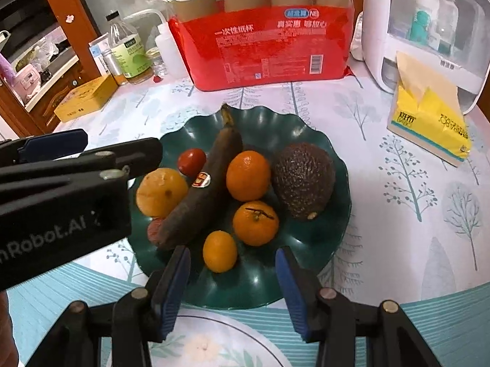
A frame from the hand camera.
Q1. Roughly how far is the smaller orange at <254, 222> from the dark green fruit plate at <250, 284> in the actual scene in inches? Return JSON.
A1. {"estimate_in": 2.1}

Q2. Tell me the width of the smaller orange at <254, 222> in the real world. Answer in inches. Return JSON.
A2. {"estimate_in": 1.5}

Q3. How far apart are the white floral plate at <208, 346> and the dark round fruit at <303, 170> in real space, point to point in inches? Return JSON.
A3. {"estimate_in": 7.0}

